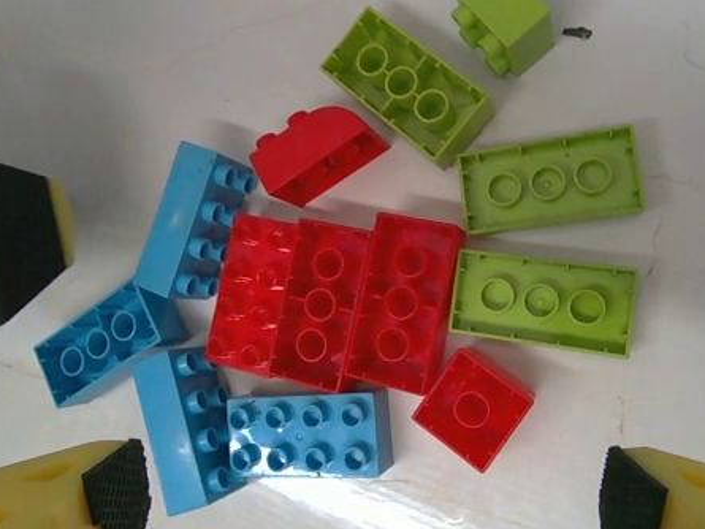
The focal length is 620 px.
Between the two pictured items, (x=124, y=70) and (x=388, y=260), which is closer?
(x=388, y=260)

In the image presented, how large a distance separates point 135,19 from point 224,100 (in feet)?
0.236

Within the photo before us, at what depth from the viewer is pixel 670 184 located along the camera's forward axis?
0.732ft

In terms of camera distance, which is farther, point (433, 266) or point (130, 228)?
point (130, 228)

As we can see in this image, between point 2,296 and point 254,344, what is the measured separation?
0.301ft

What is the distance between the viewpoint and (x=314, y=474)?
24.2cm

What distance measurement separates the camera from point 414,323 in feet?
0.762

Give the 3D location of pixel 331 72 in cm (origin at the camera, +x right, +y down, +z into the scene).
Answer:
(-0.8, -7.8, 25.2)

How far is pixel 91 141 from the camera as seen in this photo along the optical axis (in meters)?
0.316

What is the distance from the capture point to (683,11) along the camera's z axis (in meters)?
0.226

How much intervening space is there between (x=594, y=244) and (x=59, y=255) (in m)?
0.205

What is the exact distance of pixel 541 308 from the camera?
227 mm

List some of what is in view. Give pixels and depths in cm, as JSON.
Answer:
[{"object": "red plate", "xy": [335, 301], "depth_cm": 24.1}]

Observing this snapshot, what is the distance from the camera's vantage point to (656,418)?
21.9 centimetres

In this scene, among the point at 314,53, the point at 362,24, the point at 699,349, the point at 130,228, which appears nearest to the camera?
the point at 699,349

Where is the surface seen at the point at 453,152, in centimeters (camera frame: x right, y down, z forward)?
(3.9, -4.3, 23.9)

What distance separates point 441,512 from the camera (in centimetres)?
24.3

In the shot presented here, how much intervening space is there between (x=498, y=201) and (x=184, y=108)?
6.23 inches
